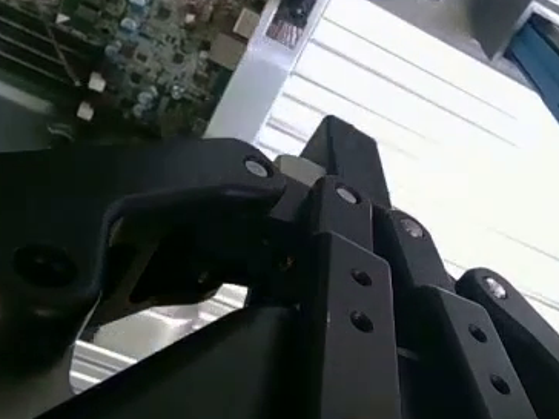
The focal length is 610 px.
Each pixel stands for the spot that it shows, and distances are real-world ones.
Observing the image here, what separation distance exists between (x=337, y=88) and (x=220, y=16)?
0.287 feet

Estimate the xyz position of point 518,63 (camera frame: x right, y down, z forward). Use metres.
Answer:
(0.124, -0.076, 0.304)

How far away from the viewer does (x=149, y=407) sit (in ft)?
0.22

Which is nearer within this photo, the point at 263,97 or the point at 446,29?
the point at 263,97

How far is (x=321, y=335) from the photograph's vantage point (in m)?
0.08

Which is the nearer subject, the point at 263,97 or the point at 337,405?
the point at 337,405

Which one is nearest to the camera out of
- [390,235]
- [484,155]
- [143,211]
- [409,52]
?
[143,211]

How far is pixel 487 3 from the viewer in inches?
13.17

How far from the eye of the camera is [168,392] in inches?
2.71

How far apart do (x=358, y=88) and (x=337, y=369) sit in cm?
31.9

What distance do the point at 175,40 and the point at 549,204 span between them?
0.903 ft

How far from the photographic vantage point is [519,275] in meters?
0.46

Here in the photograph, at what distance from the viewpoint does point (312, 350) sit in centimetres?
7.5

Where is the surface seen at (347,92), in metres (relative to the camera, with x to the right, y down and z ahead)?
(0.043, -0.073, 0.376)

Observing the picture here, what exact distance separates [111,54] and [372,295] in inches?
11.51

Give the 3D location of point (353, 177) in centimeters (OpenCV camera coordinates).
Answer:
(1.7, -0.7, 13.3)

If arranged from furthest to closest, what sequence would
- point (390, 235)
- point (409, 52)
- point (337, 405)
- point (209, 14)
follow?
point (409, 52) → point (209, 14) → point (390, 235) → point (337, 405)

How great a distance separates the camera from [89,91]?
35.3cm

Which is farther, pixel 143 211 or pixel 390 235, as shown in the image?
pixel 390 235

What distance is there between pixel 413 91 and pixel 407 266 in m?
0.28

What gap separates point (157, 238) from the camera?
0.10 m

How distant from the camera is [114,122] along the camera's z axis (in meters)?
0.37
